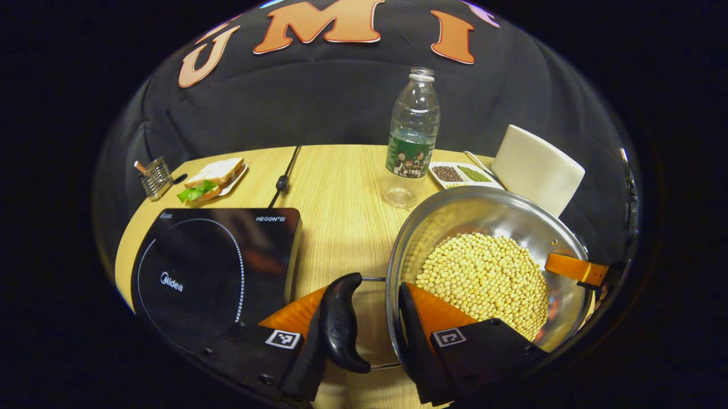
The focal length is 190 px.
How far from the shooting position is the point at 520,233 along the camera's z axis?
180 millimetres

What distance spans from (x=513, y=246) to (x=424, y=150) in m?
0.189

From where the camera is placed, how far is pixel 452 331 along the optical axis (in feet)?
0.190

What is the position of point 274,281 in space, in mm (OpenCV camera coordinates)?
(-68, 63, 115)

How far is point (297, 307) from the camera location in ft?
0.313

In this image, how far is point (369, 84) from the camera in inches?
14.95

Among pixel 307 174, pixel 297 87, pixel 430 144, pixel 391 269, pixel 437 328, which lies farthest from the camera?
pixel 297 87

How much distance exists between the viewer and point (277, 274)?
0.121 metres

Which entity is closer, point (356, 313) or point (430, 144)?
point (356, 313)

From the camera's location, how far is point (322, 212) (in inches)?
9.57

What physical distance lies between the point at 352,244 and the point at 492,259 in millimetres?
173

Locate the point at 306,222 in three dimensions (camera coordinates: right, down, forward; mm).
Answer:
(-75, 21, 227)

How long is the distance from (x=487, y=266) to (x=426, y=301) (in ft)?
0.393

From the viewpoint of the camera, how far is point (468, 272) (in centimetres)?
16.2

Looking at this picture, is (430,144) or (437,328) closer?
(437,328)

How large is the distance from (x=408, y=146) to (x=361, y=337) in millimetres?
227

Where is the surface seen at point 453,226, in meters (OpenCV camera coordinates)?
(0.104, 0.024, 0.194)

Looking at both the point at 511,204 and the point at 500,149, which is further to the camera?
the point at 500,149

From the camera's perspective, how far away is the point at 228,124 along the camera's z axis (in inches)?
15.53

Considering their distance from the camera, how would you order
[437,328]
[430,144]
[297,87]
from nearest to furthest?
1. [437,328]
2. [430,144]
3. [297,87]

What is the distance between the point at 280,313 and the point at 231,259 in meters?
0.077

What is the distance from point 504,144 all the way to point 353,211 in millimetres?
383

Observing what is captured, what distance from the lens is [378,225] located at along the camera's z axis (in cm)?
22.9
